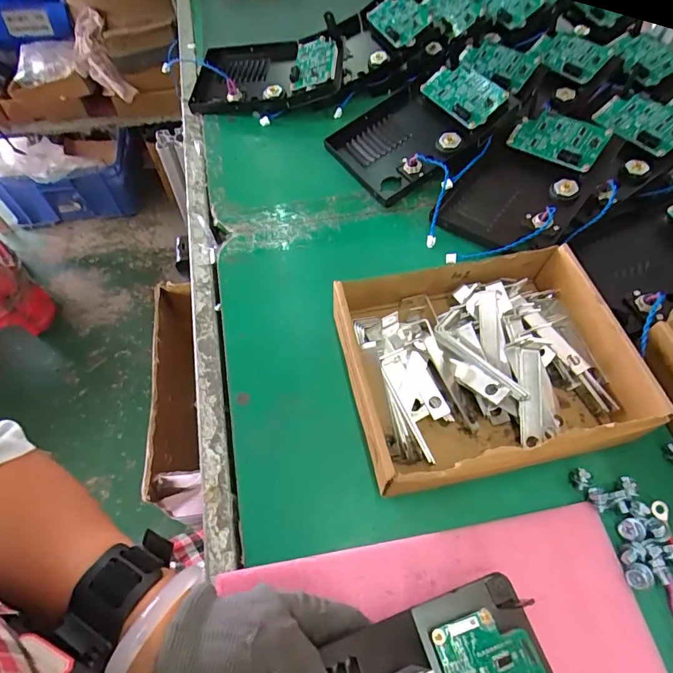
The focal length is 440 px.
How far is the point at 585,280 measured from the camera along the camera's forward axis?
0.375 meters

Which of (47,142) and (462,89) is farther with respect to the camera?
(47,142)

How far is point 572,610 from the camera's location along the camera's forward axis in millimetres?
297

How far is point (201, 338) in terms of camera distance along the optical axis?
1.355 feet

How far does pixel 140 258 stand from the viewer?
4.436 feet

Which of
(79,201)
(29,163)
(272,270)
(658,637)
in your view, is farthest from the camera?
(79,201)

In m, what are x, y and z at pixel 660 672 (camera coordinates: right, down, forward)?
(0.209, 0.216, 0.282)

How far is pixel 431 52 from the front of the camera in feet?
1.994

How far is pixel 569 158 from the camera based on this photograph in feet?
1.556

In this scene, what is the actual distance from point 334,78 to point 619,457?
1.749 ft

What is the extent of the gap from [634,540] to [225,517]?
11.79 inches

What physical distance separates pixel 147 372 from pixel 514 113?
1079 millimetres

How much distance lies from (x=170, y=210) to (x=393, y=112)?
1149 mm

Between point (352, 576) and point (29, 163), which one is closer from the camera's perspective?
point (352, 576)

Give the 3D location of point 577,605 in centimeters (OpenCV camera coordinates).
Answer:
(16.4, 18.3, 29.9)

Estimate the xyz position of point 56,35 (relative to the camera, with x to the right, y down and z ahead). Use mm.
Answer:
(-702, -753, 1097)

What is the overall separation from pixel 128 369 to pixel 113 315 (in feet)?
0.620

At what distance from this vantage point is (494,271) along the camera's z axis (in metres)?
0.410

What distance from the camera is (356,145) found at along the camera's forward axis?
543 millimetres

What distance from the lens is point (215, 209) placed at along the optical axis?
49.6 centimetres

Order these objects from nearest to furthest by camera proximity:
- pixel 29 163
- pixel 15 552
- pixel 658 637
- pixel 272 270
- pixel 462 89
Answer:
pixel 15 552
pixel 658 637
pixel 272 270
pixel 462 89
pixel 29 163

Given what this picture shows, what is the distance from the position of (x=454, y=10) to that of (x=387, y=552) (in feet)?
2.285

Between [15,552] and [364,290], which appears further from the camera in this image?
[364,290]
